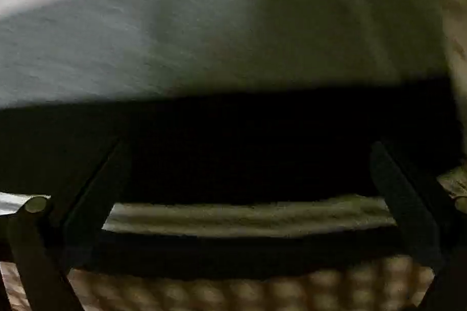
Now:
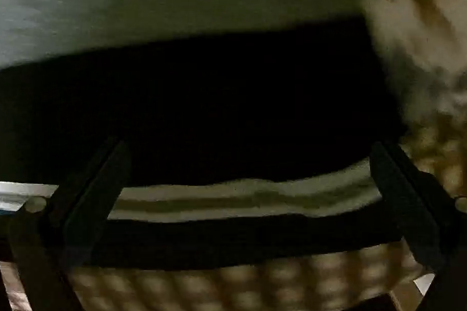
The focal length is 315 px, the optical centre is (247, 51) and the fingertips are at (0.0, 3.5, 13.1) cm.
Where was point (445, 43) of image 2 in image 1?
out of view
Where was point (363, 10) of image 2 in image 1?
[447, 68]
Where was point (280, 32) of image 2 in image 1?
[382, 87]
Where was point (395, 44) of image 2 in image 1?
[465, 93]
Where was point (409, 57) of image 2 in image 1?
out of view
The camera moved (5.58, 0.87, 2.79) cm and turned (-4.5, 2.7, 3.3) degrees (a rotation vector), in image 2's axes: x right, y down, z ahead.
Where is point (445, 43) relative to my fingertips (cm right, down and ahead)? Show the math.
Same point in image 1: out of view, so can't triangulate
Estimated depth ≈ 13.9 cm
Right of the camera ≈ 10.2 cm
Down from the camera ≈ -0.4 cm
From the fingertips = (right, down, depth) - fingertips = (10.2, -0.4, 13.9) - (0.0, 3.5, 13.1) = (10.2, -3.9, 0.8) cm
Would closing now pinch that exact spot? no
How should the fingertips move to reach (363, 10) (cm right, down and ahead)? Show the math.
Same point in image 1: (447, 68)
Lens distortion: too large to triangulate
Estimated depth ≈ 14.1 cm
Right of the camera ≈ 5.5 cm
Down from the camera ≈ -1.9 cm
From the fingertips = (right, down, depth) - fingertips = (5.5, -1.9, 14.1) - (0.0, 3.5, 13.1) = (5.5, -5.4, 1.0) cm
Would closing now pinch that exact spot? no
